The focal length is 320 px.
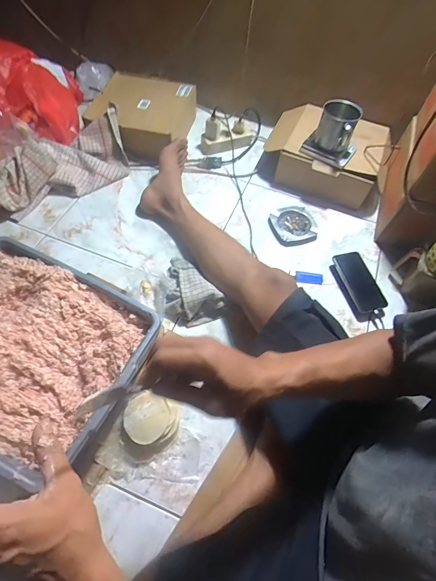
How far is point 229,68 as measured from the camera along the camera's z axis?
1.024 meters

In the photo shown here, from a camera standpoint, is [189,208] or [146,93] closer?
[189,208]

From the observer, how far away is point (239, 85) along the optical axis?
112.4cm

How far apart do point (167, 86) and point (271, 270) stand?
2.307ft

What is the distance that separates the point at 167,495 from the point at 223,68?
3.940 feet

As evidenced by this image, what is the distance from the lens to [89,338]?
1.779 ft

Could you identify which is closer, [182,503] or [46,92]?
[182,503]

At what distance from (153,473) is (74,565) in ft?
1.035

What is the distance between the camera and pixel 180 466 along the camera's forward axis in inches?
21.69

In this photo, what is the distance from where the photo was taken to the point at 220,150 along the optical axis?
96.0 centimetres

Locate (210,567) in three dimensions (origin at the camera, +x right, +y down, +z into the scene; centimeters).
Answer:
(-0.9, 34.6, 39.5)

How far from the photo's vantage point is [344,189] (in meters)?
0.877

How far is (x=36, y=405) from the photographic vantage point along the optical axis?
486mm

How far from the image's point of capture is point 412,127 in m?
0.817

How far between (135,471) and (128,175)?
74.9cm

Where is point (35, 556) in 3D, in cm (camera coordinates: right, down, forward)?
(-13.3, 19.4, 23.1)

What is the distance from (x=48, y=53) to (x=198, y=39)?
0.591 metres

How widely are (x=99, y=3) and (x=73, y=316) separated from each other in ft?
3.364

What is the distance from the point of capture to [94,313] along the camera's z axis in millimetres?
560

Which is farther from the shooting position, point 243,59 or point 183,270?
point 243,59

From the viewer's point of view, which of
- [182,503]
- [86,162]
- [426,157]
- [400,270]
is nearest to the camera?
[182,503]

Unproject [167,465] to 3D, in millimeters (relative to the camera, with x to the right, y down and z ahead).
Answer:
(-88, 305, 549)

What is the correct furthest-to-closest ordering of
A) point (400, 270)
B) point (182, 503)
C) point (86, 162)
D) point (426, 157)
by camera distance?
point (86, 162)
point (400, 270)
point (426, 157)
point (182, 503)
